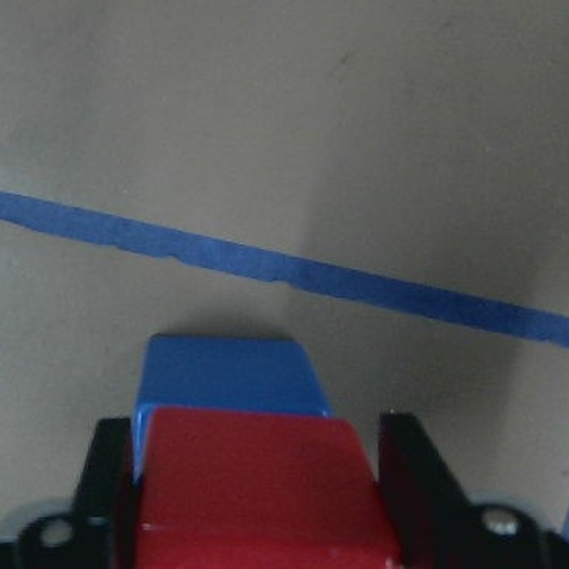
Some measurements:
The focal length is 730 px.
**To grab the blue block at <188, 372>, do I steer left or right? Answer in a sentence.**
With the gripper as reference, the blue block at <188, 372> sits to the left.

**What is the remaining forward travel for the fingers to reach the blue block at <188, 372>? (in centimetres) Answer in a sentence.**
The along-axis distance from the fingertips to the blue block at <188, 372> works out to 4.0 centimetres.

